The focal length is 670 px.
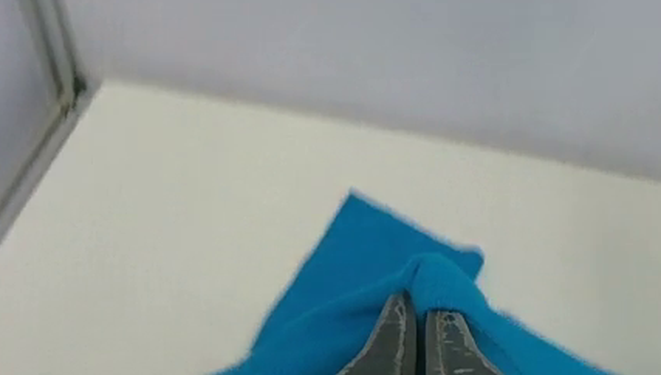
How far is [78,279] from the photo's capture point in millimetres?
636

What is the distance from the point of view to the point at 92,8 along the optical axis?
2.551 feet

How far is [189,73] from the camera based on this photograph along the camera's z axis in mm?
813

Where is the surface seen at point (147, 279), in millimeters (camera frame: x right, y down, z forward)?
(-163, 85, 638)

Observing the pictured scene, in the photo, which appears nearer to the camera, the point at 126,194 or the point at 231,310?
the point at 231,310

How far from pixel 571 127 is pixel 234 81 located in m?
0.396

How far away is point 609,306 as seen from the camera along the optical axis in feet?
2.098

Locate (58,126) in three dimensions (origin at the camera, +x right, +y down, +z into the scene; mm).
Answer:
(-305, -68, 825)

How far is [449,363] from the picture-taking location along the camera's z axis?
0.325 ft

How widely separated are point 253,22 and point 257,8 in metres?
0.019

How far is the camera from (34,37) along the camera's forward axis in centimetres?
78.7

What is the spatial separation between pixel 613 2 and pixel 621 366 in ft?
1.172

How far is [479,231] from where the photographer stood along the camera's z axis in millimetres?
698

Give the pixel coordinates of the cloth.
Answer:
(449, 278)

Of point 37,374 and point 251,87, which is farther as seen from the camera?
point 251,87

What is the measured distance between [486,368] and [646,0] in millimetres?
645

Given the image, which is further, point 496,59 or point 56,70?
point 56,70

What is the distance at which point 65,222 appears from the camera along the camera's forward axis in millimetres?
680
